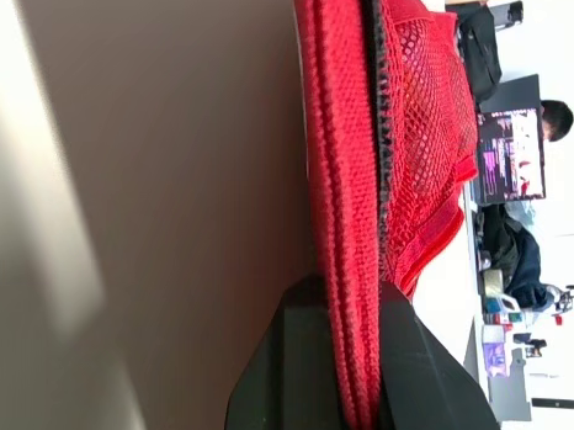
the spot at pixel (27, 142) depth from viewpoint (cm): 7.7
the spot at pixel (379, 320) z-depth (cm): 6.6
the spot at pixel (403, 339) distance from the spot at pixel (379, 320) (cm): 0.4
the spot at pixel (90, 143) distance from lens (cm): 8.6
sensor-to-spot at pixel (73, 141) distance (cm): 8.3
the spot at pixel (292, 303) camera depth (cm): 6.9
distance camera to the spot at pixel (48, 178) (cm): 7.9
